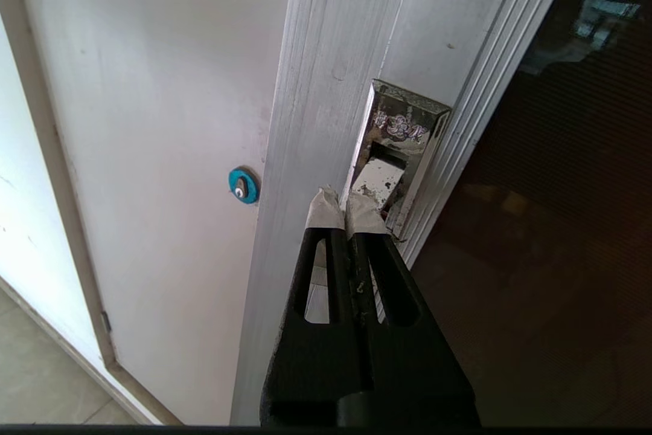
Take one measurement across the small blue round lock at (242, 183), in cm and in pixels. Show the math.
True span ≈ 5.0 cm
Opposite edges: (237, 167), (248, 203)
Span in pixels = √((248 - 237)² + (203 - 167)²) = 38 px
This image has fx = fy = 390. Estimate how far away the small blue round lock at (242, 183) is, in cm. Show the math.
Depth = focal length · true span / span in pixels = 390 · 5.0 / 38 = 51.3 cm
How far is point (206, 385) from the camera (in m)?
0.87
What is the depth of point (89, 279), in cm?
103.6
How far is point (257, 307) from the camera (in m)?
0.26
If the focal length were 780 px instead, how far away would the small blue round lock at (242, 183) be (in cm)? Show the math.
Depth = focal length · true span / span in pixels = 780 · 5.0 / 38 = 102.6 cm
